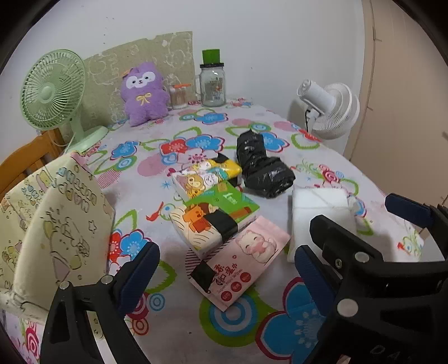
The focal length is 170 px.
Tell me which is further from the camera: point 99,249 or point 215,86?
point 215,86

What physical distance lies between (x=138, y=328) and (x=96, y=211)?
11.8 centimetres

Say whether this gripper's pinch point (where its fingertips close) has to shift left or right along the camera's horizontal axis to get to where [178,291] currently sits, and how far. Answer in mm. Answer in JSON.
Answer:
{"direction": "left", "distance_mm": 38}

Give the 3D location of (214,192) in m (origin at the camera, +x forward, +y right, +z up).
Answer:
(0.169, -0.011, 0.003)

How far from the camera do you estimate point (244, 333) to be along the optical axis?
0.318 ft

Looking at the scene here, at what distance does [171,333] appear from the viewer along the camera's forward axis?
9.7 cm

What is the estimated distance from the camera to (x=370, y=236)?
0.144m

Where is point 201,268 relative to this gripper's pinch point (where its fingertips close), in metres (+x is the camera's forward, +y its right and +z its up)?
(0.003, -0.020, -0.025)

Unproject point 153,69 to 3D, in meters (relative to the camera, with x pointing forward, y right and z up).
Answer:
(0.392, -0.224, 0.392)

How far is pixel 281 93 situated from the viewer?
0.653 m

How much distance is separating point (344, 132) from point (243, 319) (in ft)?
2.373

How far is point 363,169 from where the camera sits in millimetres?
919

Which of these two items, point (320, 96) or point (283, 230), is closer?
point (283, 230)

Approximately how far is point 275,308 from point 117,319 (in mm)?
112

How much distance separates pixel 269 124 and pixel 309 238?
30.1 cm

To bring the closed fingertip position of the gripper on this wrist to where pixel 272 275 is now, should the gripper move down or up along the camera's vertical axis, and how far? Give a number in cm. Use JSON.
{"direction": "down", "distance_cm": 3.2}

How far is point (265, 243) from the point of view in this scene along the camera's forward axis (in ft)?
0.476

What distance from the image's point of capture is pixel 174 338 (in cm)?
9.4

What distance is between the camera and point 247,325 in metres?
0.102

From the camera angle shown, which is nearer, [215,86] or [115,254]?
[115,254]

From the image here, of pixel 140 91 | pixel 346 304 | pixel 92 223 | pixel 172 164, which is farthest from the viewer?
pixel 140 91

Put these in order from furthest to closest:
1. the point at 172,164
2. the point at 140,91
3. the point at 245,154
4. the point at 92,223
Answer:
1. the point at 140,91
2. the point at 172,164
3. the point at 245,154
4. the point at 92,223

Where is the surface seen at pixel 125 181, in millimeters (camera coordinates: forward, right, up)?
(232, -153, 23)

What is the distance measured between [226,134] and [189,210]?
217 millimetres

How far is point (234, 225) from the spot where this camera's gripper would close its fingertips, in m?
0.019

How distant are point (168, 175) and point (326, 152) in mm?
274

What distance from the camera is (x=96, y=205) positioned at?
14.2cm
